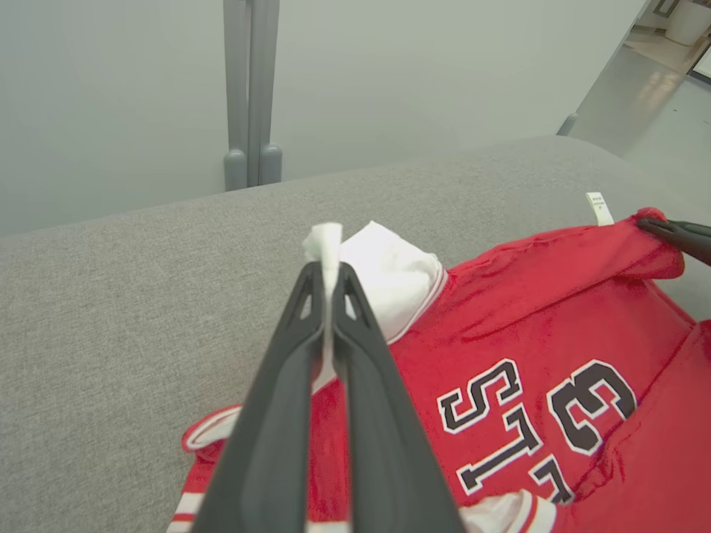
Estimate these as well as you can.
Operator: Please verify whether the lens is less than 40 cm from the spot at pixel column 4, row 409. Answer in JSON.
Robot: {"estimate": true}
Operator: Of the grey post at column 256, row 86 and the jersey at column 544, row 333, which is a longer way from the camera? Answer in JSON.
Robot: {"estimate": "grey post"}
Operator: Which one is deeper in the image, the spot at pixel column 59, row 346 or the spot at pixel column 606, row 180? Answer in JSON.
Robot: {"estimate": "spot at pixel column 606, row 180"}
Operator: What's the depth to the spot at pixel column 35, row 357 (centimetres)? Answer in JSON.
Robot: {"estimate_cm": 19.0}
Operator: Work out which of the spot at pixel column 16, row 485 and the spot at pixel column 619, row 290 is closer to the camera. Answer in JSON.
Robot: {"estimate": "spot at pixel column 16, row 485"}
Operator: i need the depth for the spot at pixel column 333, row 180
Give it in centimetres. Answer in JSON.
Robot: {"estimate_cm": 39.6}
